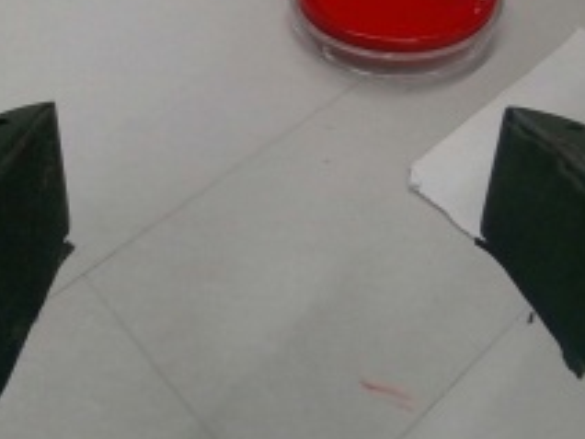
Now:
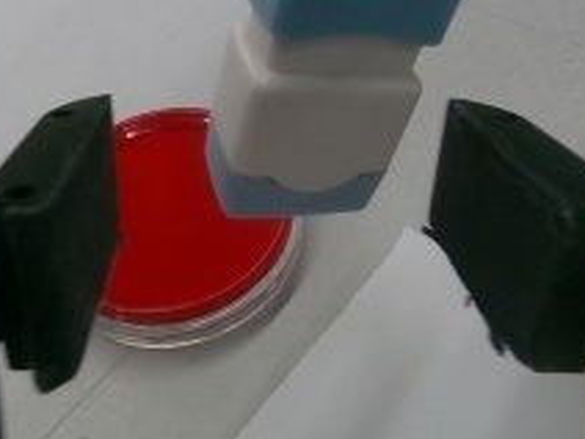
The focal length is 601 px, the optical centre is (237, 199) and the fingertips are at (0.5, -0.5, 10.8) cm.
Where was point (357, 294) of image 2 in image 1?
[539, 63]
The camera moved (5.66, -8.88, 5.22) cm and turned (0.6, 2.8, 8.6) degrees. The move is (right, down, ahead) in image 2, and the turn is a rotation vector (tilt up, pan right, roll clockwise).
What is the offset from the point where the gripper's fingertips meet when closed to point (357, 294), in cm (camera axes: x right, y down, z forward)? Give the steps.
Same point in image 1: (539, 63)
Lens distortion: small
With the camera's turn undone = (539, 63) rotated by (-0.6, -2.8, -8.6) degrees = (480, 32)
Disparity in y = 32 - 294 = -262 px
Pixels from centre = 32 - 199 = -167 px
Depth = (focal length · move down - pixels from centre · move ahead) / disparity = (601 · (-8.88) - (-167) · 5.22) / (-262) = (-5336.88 - (-871.74)) / (-262) = -4465.14 / (-262) = 17.0 cm
Right of the camera = (x - centre x) · depth / focal length = (357 - 237) · 17.0 / 601 = 3.4 cm
Down from the camera = (y - centre y) · depth / focal length = (294 - 199) · 17.0 / 601 = 2.7 cm
From the fingertips = (right, down, depth) - fingertips = (3.4, 2.7, 17.0) - (0.5, -0.5, 10.8) = (2.9, 3.2, 6.2) cm
Would the fingertips close on that exact spot? no
